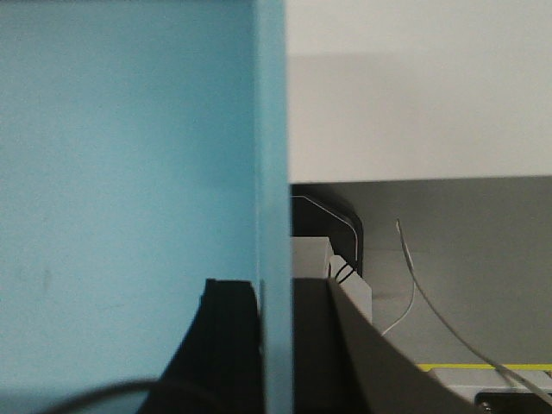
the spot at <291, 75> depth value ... 328 millimetres
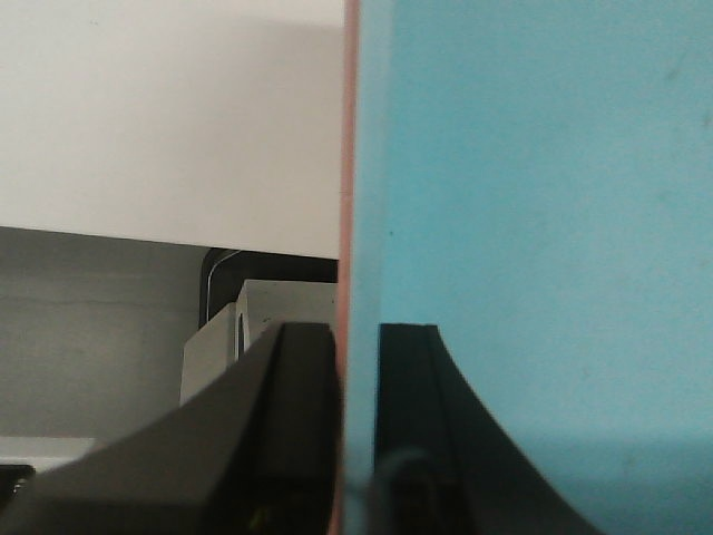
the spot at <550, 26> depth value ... 162 millimetres
